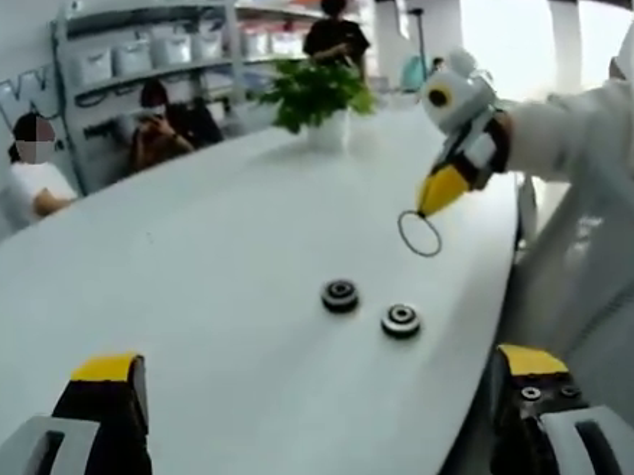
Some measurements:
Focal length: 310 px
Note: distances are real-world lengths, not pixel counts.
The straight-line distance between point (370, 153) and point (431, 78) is 604mm.
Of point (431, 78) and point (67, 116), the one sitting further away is point (67, 116).
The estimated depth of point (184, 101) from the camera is 2459mm.
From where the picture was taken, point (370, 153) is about 873mm away.
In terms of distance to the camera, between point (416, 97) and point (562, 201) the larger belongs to point (416, 97).
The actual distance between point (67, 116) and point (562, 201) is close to 2798mm.
